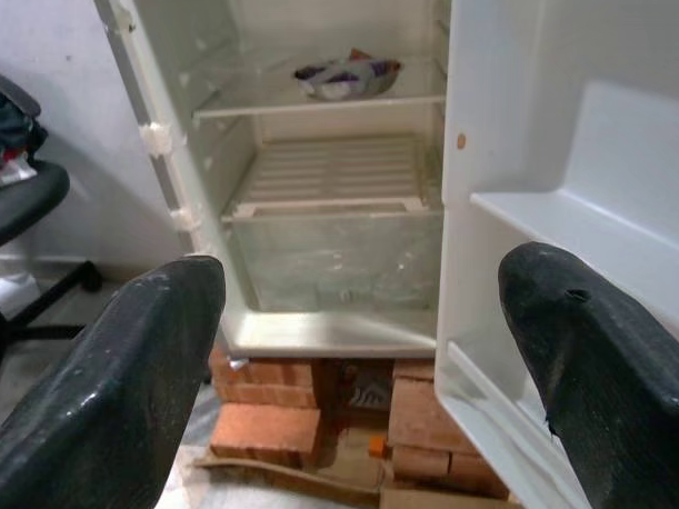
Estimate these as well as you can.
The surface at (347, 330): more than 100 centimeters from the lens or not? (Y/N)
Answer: N.
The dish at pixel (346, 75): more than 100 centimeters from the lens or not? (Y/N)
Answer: N.
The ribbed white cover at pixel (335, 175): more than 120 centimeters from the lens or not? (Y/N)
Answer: N.
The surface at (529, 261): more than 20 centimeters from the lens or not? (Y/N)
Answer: N.
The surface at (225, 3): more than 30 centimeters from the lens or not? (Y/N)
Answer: Y.
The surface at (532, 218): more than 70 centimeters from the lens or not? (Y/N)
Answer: N.
